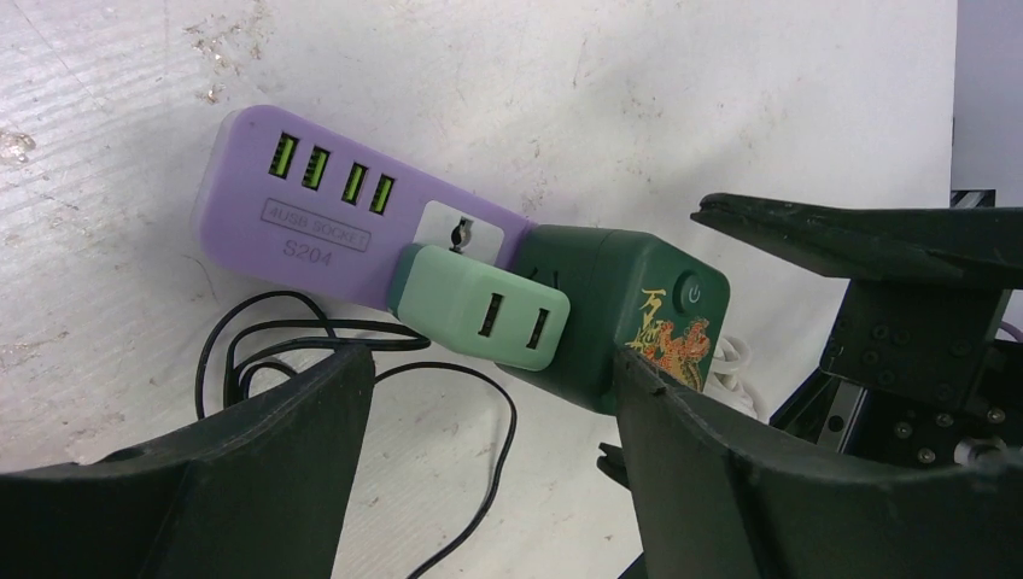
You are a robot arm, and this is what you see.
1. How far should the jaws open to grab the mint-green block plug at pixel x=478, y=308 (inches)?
1.0 in
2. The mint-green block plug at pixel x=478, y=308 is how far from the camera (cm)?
14.3 cm
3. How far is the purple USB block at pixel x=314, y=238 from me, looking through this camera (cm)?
15.9 cm
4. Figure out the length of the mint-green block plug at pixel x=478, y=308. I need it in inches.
2.2 in
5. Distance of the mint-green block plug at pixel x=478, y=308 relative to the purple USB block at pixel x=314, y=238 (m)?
0.057 m
